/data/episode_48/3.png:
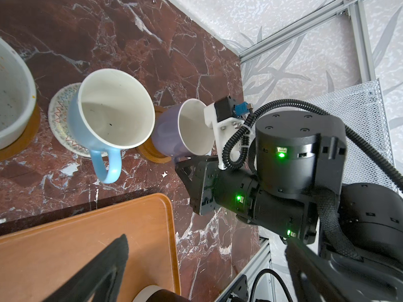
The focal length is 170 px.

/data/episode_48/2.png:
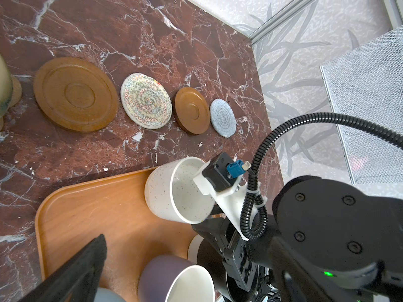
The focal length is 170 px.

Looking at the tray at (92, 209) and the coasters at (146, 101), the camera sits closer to the tray.
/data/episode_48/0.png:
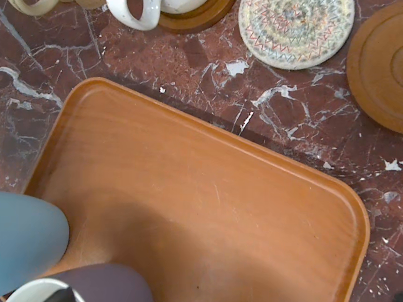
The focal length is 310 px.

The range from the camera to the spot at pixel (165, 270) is 11.5 inches.
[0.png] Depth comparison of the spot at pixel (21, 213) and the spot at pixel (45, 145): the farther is the spot at pixel (45, 145).
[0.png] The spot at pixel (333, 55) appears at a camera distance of 10.6 inches.
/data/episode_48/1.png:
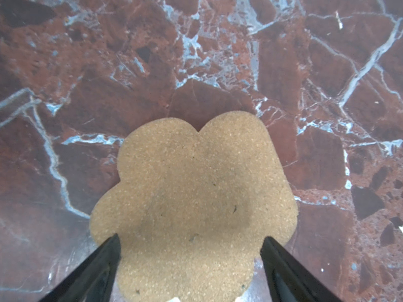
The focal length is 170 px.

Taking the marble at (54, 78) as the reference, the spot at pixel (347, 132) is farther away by 1.6 inches.
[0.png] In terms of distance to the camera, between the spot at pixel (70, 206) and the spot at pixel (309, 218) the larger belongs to the spot at pixel (70, 206).
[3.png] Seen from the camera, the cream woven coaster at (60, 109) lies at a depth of 9.3 inches.
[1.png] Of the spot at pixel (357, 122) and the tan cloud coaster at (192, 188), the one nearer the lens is the tan cloud coaster at (192, 188).
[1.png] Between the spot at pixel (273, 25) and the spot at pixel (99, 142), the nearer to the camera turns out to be the spot at pixel (99, 142).
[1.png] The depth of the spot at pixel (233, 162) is 4.2 inches.
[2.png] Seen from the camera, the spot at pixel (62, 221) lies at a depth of 8.1 inches.
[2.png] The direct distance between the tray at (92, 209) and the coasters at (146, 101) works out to 7.8 inches.
